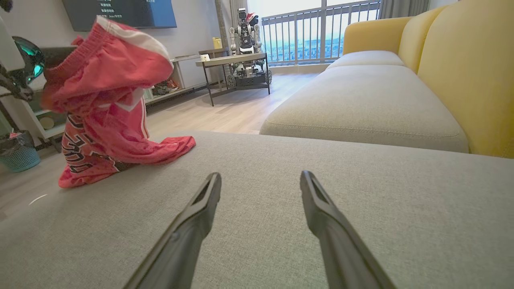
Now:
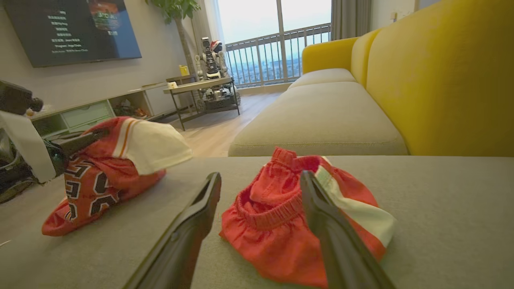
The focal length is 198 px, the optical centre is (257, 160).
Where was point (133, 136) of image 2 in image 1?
moved
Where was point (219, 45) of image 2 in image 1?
[255, 18]
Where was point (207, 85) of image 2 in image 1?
[239, 60]
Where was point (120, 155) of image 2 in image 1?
moved
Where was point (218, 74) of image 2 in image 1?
[252, 49]
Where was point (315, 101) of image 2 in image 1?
[360, 83]
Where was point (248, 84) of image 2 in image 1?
[281, 62]
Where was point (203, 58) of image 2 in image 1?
[237, 31]
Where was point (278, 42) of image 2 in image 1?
[318, 18]
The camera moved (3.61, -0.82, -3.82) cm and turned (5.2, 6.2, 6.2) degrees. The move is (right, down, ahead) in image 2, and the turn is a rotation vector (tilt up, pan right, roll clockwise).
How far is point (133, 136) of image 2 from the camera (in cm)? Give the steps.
Match in image 1: it moved, so can't triangulate
Depth ≈ 34.8 cm
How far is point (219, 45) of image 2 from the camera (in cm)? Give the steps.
Match in image 1: (255, 18)
Lens distortion: small
Corrected for the turn = (255, 18) rotated by (-5.2, -6.2, -6.2) degrees = (221, 44)
Parallax in x = 221 − 219 = 2 px, too small to triangulate
Depth ≈ 336.3 cm
